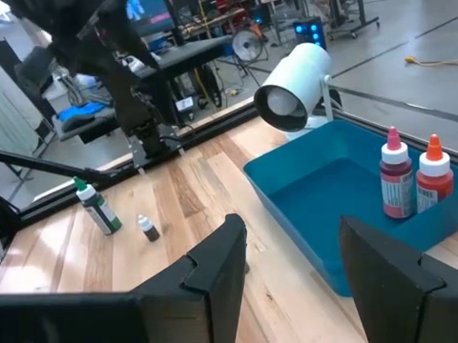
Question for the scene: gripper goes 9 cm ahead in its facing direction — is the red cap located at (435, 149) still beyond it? Yes
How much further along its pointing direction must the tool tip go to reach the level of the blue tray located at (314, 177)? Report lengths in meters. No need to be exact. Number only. 0.39
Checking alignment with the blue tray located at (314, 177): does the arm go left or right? right
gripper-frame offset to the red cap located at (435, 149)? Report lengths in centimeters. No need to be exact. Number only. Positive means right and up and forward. +16, -3, +20
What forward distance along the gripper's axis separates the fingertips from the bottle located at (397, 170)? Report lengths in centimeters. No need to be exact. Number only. 23
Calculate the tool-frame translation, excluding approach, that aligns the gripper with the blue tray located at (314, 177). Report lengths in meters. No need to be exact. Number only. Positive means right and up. +0.07, -0.14
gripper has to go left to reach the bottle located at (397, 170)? No
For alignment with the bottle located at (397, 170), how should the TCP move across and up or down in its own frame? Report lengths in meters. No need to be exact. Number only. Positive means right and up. +0.14, -0.06
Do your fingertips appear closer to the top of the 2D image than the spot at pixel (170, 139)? No
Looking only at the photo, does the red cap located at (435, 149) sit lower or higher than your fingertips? Higher
